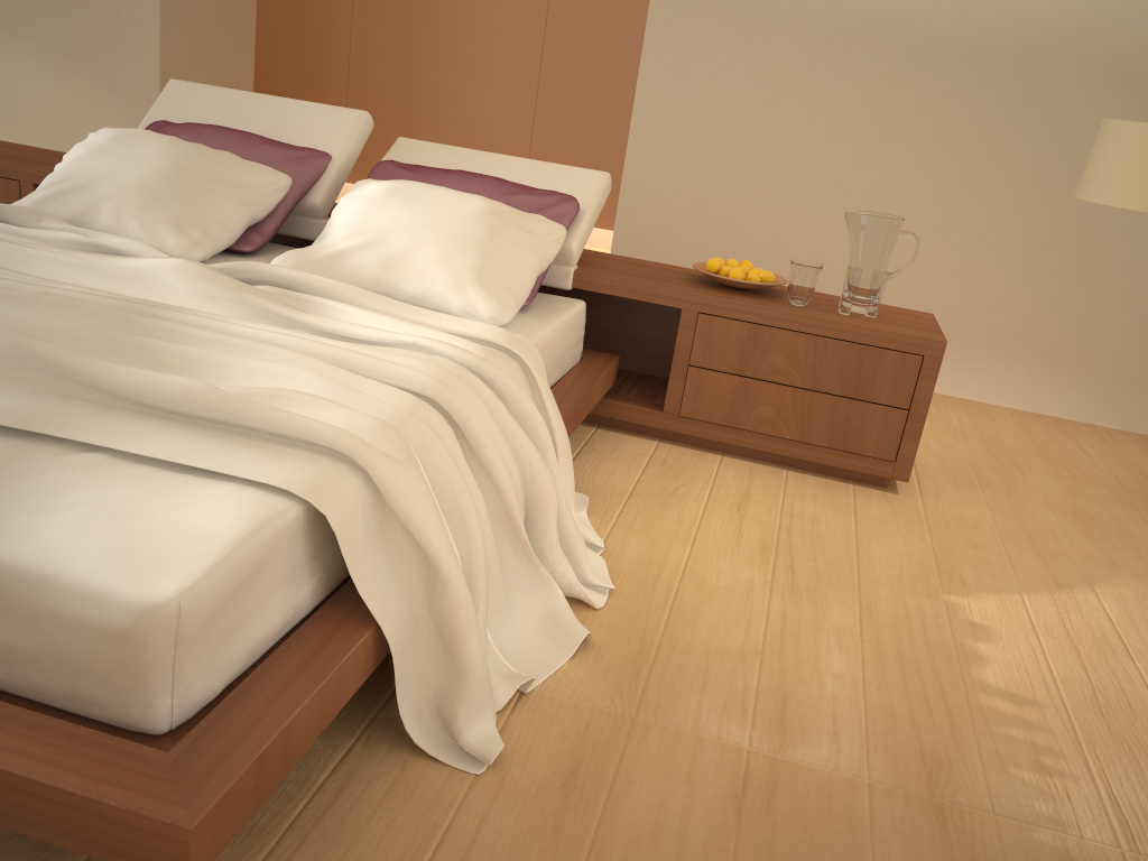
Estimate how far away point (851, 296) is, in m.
3.283
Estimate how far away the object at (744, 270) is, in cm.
350.9
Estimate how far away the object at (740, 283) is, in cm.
352.0
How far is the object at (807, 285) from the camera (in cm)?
334.5
